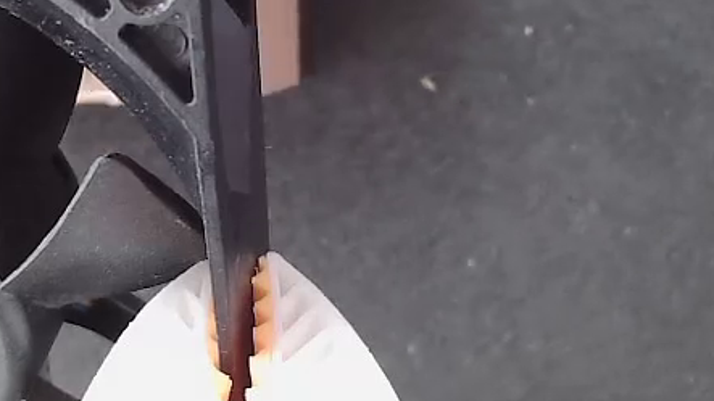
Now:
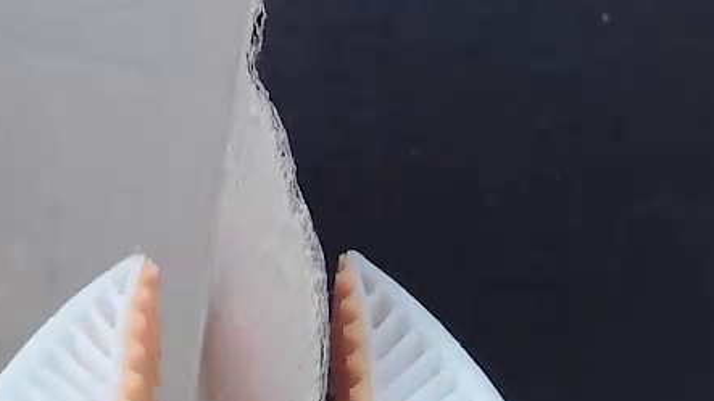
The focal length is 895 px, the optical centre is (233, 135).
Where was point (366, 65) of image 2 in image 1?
out of view
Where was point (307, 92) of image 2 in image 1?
out of view
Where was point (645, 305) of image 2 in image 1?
out of view
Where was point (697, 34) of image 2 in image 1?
out of view
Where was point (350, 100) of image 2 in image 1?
out of view
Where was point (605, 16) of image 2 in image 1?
out of view
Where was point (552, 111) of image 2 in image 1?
out of view
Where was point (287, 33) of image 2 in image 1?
out of view
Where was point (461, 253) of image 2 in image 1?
out of view
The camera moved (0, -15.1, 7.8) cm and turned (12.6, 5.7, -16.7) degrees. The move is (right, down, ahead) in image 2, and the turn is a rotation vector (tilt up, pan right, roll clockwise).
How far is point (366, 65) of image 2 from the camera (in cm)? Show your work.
Match in image 1: out of view, so can't triangulate
Depth by eye ≈ 28.5 cm
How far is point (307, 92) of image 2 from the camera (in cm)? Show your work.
Match in image 1: out of view, so can't triangulate
Depth by eye ≈ 28.8 cm
